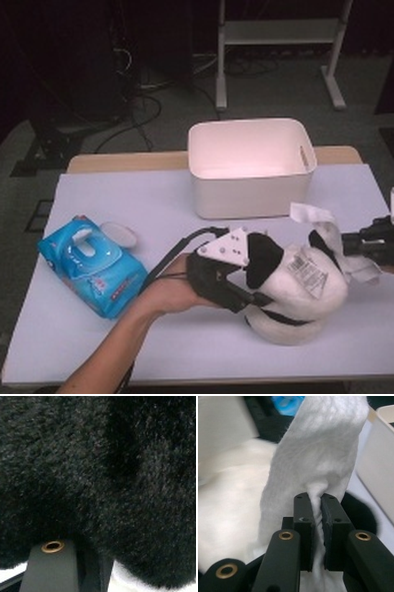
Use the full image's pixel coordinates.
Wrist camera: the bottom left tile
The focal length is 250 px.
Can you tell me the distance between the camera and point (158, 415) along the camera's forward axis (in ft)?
0.20

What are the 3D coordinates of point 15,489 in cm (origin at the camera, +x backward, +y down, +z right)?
(-7.5, -0.1, -2.2)

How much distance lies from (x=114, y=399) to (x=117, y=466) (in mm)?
17

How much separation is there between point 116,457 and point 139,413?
0.042 ft

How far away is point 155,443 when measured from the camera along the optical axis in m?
0.06

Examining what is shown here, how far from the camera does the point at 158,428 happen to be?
6.2cm

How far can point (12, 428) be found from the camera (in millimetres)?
71

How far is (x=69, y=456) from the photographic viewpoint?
0.07 metres

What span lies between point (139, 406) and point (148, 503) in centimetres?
2.6

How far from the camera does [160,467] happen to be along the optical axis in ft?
0.21

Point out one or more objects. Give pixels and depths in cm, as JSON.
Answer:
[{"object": "toy", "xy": [81, 463], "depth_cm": 6.9}]

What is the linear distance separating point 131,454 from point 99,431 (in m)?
0.01

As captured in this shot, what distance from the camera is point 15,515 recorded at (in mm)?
78

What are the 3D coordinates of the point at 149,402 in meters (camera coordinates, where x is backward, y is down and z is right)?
(-0.061, -0.023, 0.013)

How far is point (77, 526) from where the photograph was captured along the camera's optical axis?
0.254 ft
